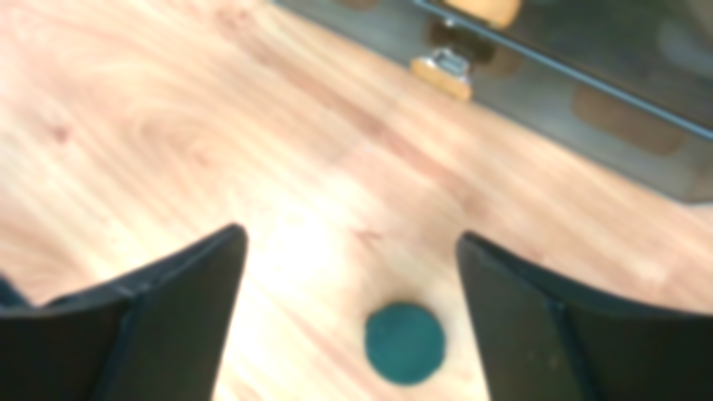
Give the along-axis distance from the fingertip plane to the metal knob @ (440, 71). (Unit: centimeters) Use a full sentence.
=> Ignoring sideways offset, the metal knob @ (440, 71) is ahead of the fingertips along the gripper's axis by 9.6 centimeters.
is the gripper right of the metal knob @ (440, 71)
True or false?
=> False
